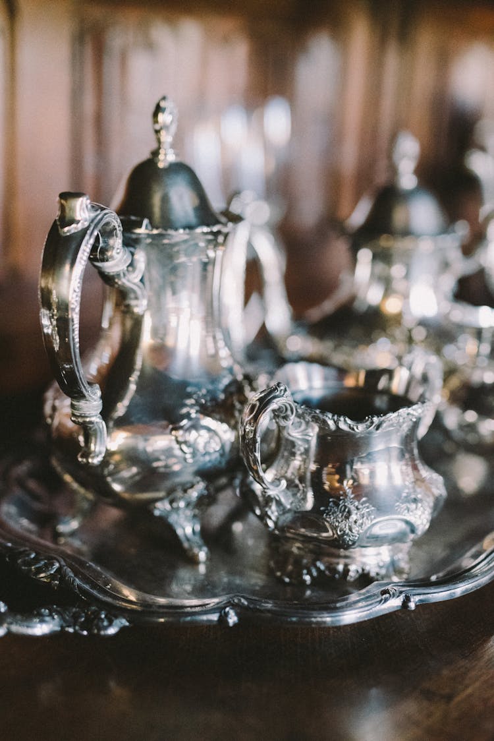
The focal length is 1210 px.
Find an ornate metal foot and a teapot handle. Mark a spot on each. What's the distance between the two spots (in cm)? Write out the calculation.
Ornate metal foot: pixel (185, 518), depth ≈ 65.8 cm
Teapot handle: pixel (64, 302), depth ≈ 57.5 cm
Difference in the image plane ≈ 12.5 cm
Depth difference = 65.8 − 57.5 = 8.3 cm
Distance = √(difference in the image plane² + depth difference²) = √(12.5² + 8.3²) = 15.0 cm
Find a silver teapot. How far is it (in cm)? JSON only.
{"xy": [143, 346], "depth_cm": 65.5}
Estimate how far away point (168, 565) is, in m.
0.65
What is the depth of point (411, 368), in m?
0.71
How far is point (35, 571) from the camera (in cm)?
62.0
